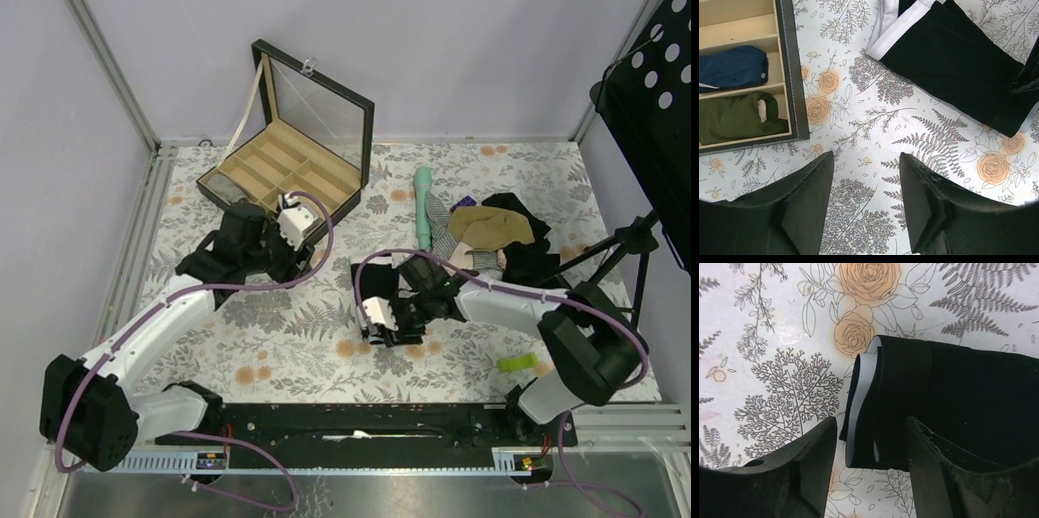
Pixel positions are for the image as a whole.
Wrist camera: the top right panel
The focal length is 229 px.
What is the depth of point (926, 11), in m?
0.28
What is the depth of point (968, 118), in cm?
29.1
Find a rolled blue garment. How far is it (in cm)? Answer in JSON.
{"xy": [721, 66], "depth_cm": 26.0}
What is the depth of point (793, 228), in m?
0.08
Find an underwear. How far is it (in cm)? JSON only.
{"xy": [954, 58], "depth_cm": 28.6}
